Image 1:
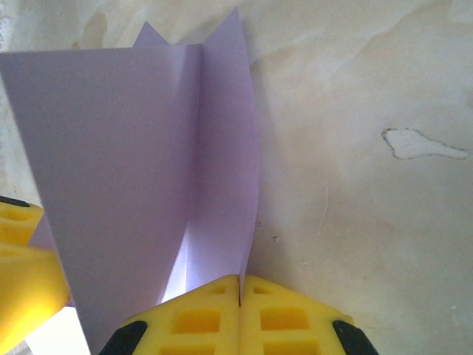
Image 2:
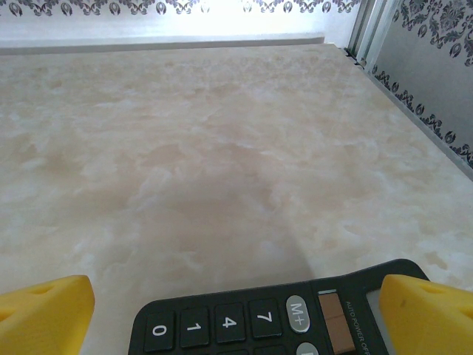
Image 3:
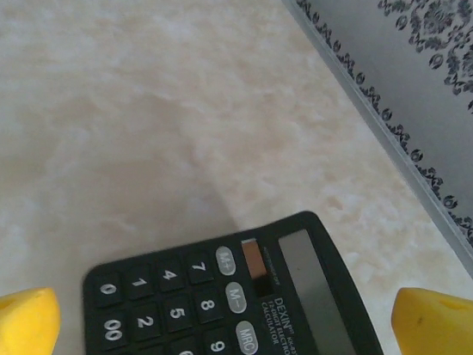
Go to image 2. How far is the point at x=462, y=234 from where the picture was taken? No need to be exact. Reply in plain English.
The distance from the camera to the point at x=462, y=234 is 8 inches.
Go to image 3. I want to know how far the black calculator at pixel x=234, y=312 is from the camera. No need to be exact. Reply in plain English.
The z-distance from the camera to the black calculator at pixel x=234, y=312 is 7 inches.
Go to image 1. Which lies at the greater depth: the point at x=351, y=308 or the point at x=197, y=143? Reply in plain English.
Between the point at x=197, y=143 and the point at x=351, y=308, the one that lies farther from the camera is the point at x=197, y=143.
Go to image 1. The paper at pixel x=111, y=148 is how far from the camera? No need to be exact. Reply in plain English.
The paper at pixel x=111, y=148 appears at a camera distance of 3 inches.
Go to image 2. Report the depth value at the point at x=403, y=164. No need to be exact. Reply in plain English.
The picture puts the point at x=403, y=164 at a depth of 10 inches.
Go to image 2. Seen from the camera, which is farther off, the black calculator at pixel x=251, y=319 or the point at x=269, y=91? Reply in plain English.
Between the black calculator at pixel x=251, y=319 and the point at x=269, y=91, the greater distance from the camera belongs to the point at x=269, y=91.
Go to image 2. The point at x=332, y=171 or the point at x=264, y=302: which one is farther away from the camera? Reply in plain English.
In terms of distance to the camera, between the point at x=332, y=171 and the point at x=264, y=302 the larger belongs to the point at x=332, y=171.
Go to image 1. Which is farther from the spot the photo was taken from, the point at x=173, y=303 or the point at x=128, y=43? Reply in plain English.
Between the point at x=173, y=303 and the point at x=128, y=43, the greater distance from the camera belongs to the point at x=128, y=43.
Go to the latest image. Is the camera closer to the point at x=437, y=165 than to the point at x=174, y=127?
No.
